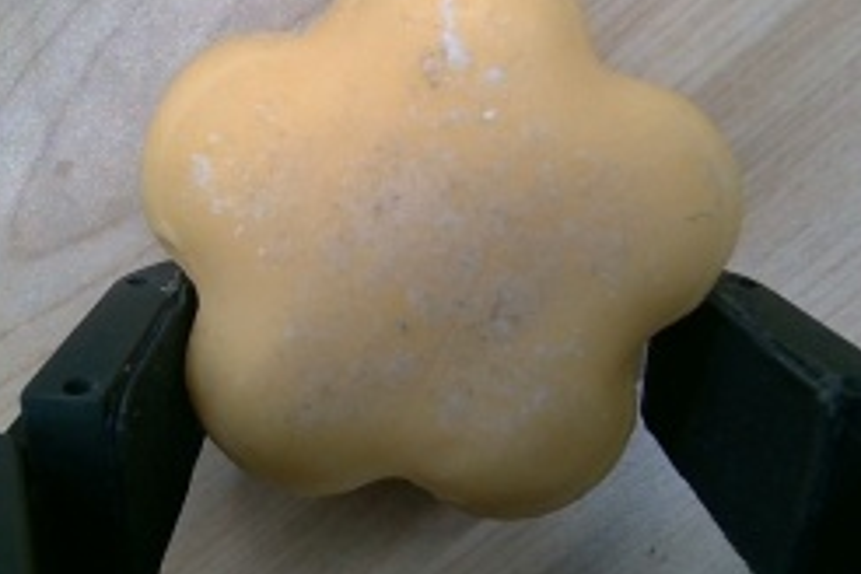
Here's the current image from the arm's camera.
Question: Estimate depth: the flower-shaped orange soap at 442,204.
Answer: Approximately 6.5 centimeters.

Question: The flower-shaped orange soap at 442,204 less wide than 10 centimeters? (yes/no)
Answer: Yes.

